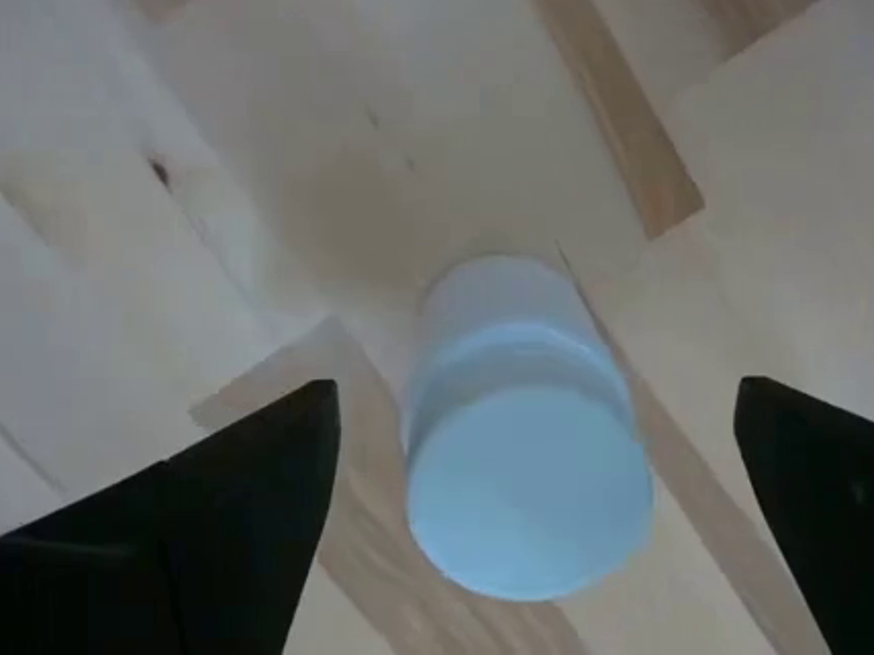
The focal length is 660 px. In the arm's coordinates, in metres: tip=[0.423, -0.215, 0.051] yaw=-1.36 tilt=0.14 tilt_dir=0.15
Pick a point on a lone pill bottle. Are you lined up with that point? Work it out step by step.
Lone pill bottle: pixel (523, 427)
Going straight down, the gripper lands at: (546, 410)
Gap right in the image ≈ -0.005 m
Gap up in the image ≈ 0.004 m
Image right, in the arm's axes = (cos(yaw), sin(yaw)) = (cos(-1.36), sin(-1.36)) = (0.209, -0.978)
Image up, in the arm's axes = (-sin(yaw), cos(yaw)) = (0.978, 0.209)
Move = gap right · image right + gap up · image up = -0.005 · (0.209, -0.978) + 0.004 · (0.978, 0.209) = (0.003, 0.006) m
Target = tip + move = (0.423, -0.215) + (0.003, 0.006) = (0.426, -0.209) m
Length of the move = √(0.003² + 0.006²) = 0.007 m
Lined up (within 0.02 m)? 0.007 < 0.02, so yes
